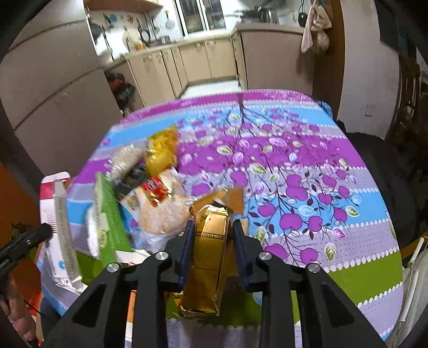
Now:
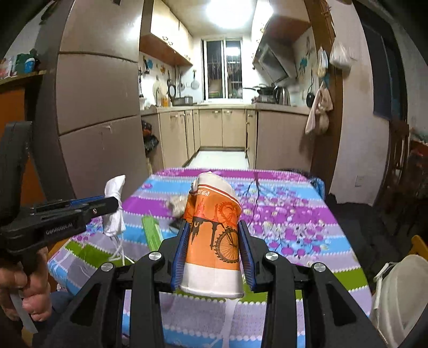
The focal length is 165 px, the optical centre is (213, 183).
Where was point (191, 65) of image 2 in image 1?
[161, 6]
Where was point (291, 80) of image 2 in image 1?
[277, 2]
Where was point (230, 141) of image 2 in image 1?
[219, 71]
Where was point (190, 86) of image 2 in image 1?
[165, 27]
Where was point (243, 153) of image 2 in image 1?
[236, 81]
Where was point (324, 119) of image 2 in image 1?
[322, 37]
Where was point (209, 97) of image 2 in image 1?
[189, 32]
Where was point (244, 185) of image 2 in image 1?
[223, 110]
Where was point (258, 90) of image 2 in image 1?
[241, 16]
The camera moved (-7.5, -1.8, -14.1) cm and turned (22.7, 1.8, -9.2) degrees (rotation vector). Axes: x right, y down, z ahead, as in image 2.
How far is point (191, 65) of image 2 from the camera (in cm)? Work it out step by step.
Same point in image 1: (161, 6)
Lens distortion: too large to triangulate
Estimated depth ≈ 256.7 cm
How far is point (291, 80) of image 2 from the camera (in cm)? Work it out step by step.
Same point in image 1: (277, 2)
Lens distortion: too large to triangulate
Estimated depth ≈ 157.5 cm
